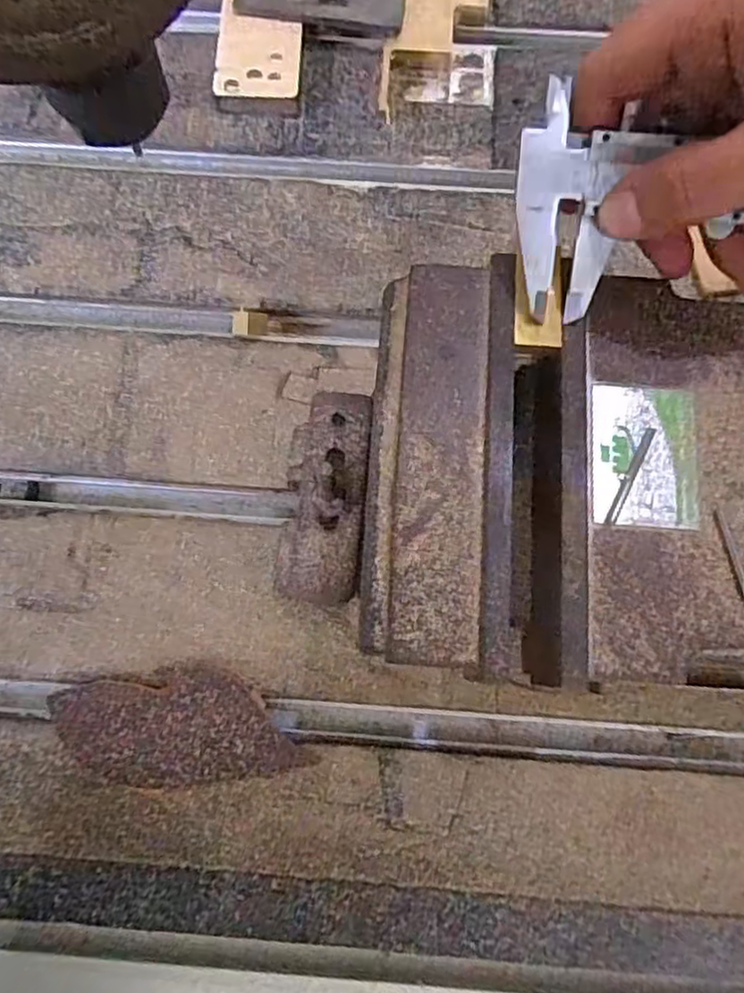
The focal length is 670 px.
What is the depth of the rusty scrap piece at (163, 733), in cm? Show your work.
Edges: (49, 701), (309, 760)
True span ≈ 12.0 cm
Span in the image = sqrt((309 - 49)^2 + (760 - 701)^2) = 267 px
Depth = focal length * true span / span in the image = 670 * 12.0 / 267 = 30.1 cm
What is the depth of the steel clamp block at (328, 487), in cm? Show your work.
Edges: (334, 392), (314, 606)
True span ≈ 10.2 cm
Span in the image = sqrt((334 - 314)^2 + (606 - 392)^2) = 215 px
Depth = focal length * true span / span in the image = 670 * 10.2 / 215 = 31.8 cm
